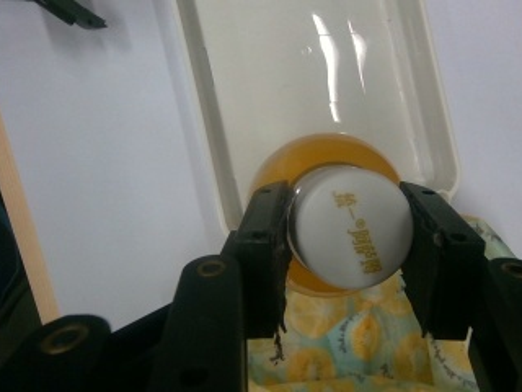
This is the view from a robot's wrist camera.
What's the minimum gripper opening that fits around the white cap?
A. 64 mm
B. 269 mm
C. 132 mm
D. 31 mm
D
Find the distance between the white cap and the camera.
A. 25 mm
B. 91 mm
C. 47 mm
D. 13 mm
B
